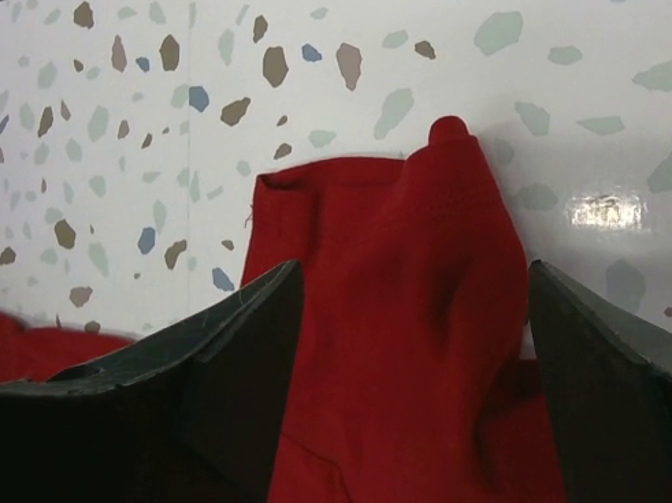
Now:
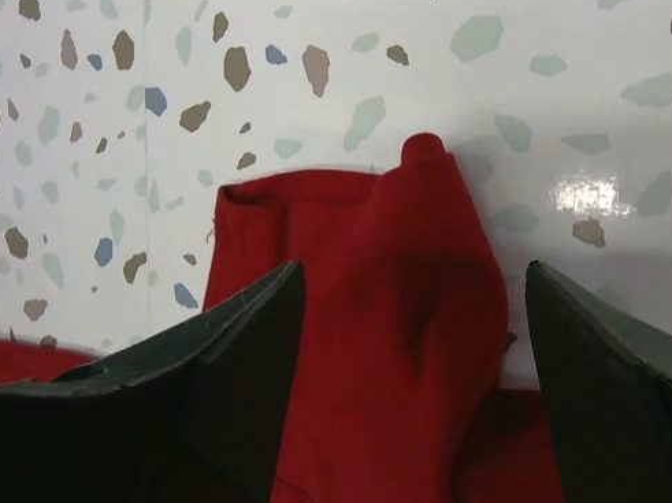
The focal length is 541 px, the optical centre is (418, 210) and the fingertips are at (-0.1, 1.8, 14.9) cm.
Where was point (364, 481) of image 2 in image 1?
[392, 449]
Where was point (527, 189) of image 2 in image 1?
[546, 170]
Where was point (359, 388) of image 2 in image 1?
[387, 361]
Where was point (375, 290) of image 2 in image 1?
[404, 264]
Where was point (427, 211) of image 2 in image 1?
[453, 188]
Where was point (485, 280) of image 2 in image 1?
[507, 255]
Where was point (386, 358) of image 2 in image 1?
[413, 330]
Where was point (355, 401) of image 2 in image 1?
[383, 373]
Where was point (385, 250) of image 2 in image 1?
[413, 226]
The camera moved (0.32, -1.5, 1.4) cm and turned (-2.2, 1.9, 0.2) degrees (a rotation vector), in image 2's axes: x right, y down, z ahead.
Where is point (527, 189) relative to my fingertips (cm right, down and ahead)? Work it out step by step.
Match in image 1: (546, 170)
Lens distortion: small
Corrected for the turn = (546, 170) rotated by (2.2, -1.9, -0.2) degrees = (527, 149)
Shift in y = 149 - 189 = -40 px
Pixels from centre = 149 - 210 = -61 px
Depth = (focal length * move down - pixels from centre * move ahead) / shift = (541 * (-1.5) - (-61) * 1.4) / (-40) = (-811.5 - (-85.4)) / (-40) = -726.1 / (-40) = 18.2 cm
Right of the camera = (x - centre x) * depth / focal length = (527 - 418) * 18.2 / 541 = 3.7 cm
Down from the camera = (y - centre y) * depth / focal length = (189 - 210) * 18.2 / 541 = -0.7 cm
From the fingertips = (right, down, depth) - fingertips = (3.7, -0.7, 18.2) - (-0.1, 1.8, 14.9) = (3.8, -2.5, 3.3) cm
Would closing now pinch that exact spot? no
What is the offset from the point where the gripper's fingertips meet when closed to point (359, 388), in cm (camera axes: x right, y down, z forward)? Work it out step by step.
Match in image 1: (387, 361)
Lens distortion: small
Corrected for the turn = (387, 361) rotated by (2.2, -1.9, -0.2) degrees = (370, 339)
Shift in y = 339 - 388 = -49 px
Pixels from centre = 339 - 210 = 129 px
Depth = (focal length * move down - pixels from centre * move ahead) / shift = (541 * (-1.5) - 129 * 1.4) / (-49) = (-811.5 - 180.6) / (-49) = -992.1 / (-49) = 20.2 cm
Right of the camera = (x - centre x) * depth / focal length = (359 - 418) * 20.2 / 541 = -2.2 cm
Down from the camera = (y - centre y) * depth / focal length = (388 - 210) * 20.2 / 541 = 6.6 cm
From the fingertips = (right, down, depth) - fingertips = (-2.2, 6.6, 20.2) - (-0.1, 1.8, 14.9) = (-2.1, 4.8, 5.3) cm
Would closing now pinch that exact spot? no
